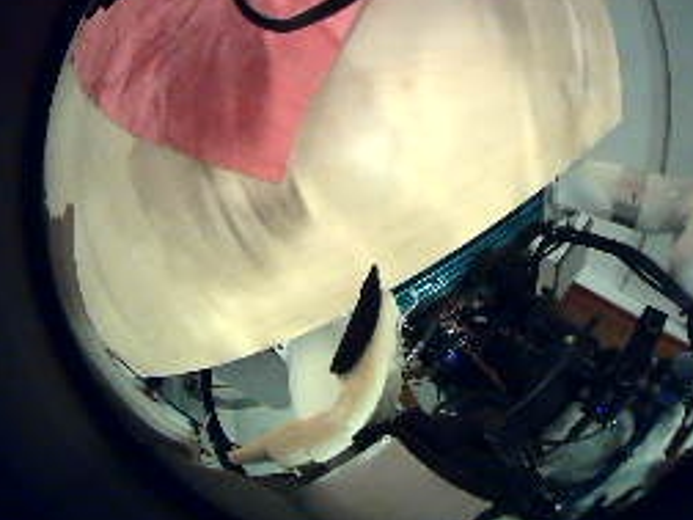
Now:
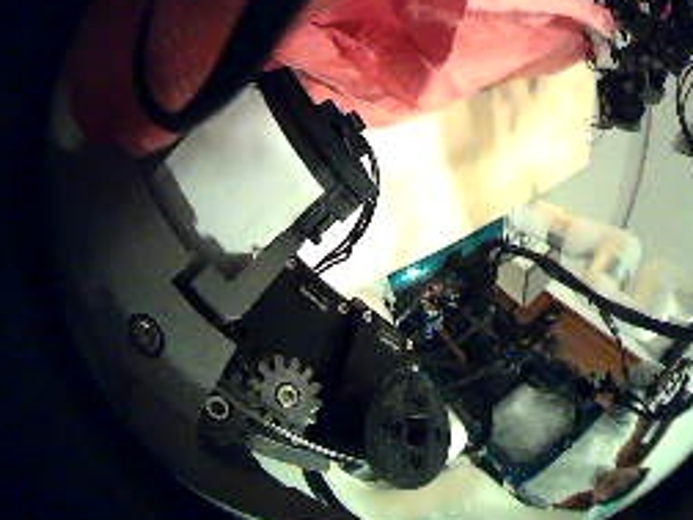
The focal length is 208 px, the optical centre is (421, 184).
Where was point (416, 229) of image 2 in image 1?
[414, 214]
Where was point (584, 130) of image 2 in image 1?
[615, 75]
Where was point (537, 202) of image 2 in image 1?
[586, 162]
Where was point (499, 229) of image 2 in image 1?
[538, 209]
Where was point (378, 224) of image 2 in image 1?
[327, 205]
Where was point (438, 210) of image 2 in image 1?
[453, 172]
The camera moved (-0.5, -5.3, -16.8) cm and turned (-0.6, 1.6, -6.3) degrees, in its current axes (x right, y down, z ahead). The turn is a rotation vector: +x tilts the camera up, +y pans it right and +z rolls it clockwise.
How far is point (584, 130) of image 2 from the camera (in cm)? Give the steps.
Same point in image 1: (615, 75)
Lens distortion: too large to triangulate
Estimated depth: about 52.7 cm
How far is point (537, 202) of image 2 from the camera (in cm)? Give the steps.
Same point in image 1: (586, 162)
Lens distortion: too large to triangulate
Estimated depth: about 48.1 cm
